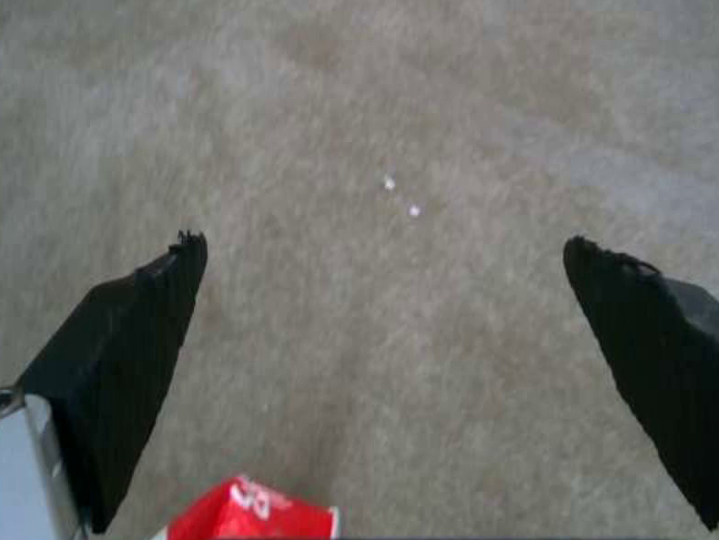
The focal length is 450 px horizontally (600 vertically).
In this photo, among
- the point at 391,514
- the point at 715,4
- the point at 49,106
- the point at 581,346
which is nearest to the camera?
the point at 391,514

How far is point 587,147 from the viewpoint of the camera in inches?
15.76

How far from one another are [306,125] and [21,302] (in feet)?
0.761

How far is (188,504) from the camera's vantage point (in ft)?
0.792

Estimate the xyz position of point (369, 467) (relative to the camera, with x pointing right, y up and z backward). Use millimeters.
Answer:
(6, -85, -258)

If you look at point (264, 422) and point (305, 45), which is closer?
point (264, 422)

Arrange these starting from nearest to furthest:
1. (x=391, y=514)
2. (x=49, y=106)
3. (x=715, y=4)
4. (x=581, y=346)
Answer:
(x=391, y=514) < (x=581, y=346) < (x=49, y=106) < (x=715, y=4)

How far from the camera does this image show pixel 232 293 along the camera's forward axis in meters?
0.304

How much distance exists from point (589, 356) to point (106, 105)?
416 mm

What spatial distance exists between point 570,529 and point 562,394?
62 millimetres

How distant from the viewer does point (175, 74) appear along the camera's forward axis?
0.408 metres

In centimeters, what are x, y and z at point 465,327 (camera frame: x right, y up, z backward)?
(7.2, -2.9, -30.5)

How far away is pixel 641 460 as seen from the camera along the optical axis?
0.889 ft

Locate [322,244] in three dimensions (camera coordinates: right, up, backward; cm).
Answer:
(-2.8, 1.4, -32.9)

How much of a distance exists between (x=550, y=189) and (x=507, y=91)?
0.331ft

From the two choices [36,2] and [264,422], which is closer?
[264,422]

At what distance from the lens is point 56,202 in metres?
0.328

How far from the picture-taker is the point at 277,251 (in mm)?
323

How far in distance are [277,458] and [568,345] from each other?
20.0cm

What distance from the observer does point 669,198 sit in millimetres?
378

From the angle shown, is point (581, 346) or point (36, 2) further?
point (36, 2)

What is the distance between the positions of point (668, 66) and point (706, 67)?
0.142 ft

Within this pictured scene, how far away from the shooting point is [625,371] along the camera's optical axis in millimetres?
101
